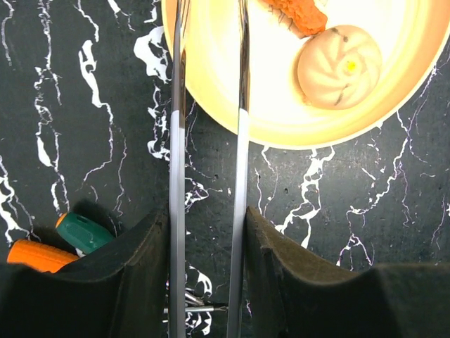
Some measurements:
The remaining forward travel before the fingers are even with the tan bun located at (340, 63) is 105 millimeters.
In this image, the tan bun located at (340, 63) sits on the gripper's right.
